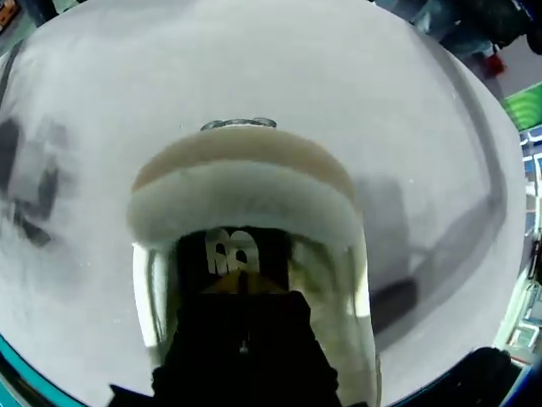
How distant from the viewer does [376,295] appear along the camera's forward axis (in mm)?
162

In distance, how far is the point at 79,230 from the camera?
12.3cm

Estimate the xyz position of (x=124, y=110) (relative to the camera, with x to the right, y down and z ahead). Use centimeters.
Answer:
(-11.8, -7.5, 13.0)

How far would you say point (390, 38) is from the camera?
0.18m

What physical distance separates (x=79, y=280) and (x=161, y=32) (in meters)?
0.24

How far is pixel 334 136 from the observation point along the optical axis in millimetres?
157

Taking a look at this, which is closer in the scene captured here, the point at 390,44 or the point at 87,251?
the point at 87,251

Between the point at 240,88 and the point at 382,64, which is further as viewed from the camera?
the point at 382,64

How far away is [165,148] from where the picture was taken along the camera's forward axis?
0.443ft

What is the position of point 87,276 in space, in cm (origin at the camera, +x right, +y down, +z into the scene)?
(-15.3, 6.5, 12.3)

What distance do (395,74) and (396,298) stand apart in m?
0.23

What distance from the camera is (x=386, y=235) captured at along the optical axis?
0.16m

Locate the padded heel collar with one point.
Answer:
(242, 205)

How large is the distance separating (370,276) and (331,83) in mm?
169

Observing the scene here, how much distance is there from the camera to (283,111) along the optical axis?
0.494 ft

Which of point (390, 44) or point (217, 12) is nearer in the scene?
point (217, 12)

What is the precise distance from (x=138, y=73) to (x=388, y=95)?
23.6 cm

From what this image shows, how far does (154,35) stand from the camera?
0.13 meters
